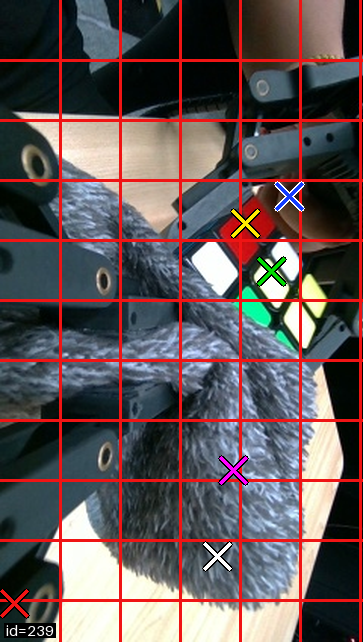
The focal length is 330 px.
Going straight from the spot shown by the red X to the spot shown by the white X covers 1.8 inches.
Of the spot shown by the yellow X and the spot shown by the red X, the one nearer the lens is the spot shown by the red X.
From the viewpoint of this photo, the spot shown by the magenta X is 3.0 inches away.
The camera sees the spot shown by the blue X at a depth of 6.4 inches.
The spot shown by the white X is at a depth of 3.1 inches.
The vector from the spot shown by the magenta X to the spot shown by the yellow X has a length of 3.2 inches.
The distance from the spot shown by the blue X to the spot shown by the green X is 2.6 inches.
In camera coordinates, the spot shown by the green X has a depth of 4.7 inches.
